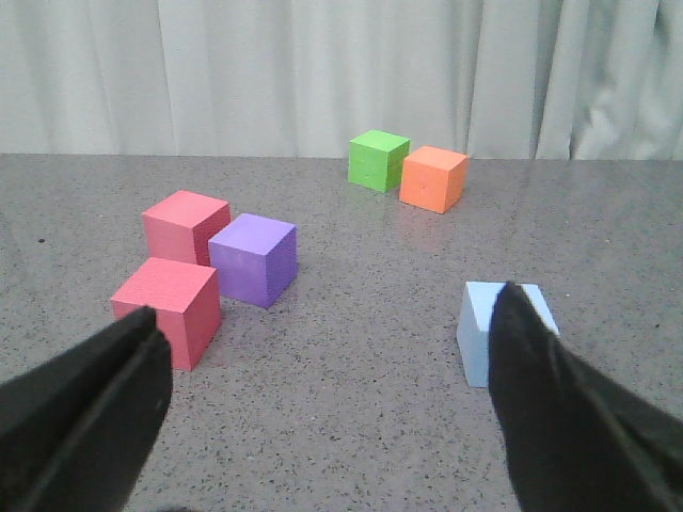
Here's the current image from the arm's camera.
the point at x=526, y=232 depth estimate:
62.0 centimetres.
lens-to-point at x=444, y=345 distance:
45.2 centimetres.
camera depth of the point at x=37, y=148:
78.0 centimetres.
